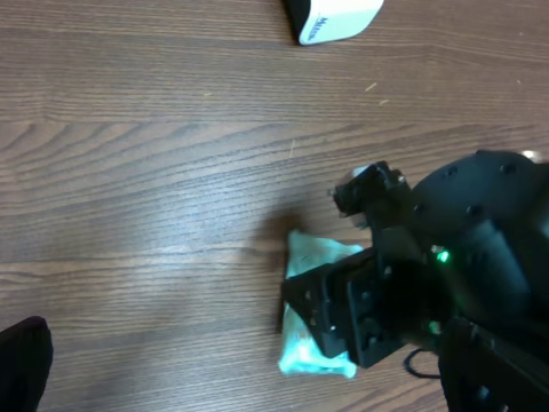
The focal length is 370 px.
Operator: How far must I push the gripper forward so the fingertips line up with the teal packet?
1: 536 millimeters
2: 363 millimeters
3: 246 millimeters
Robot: 3
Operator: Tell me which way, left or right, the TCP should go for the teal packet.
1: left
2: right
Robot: 2
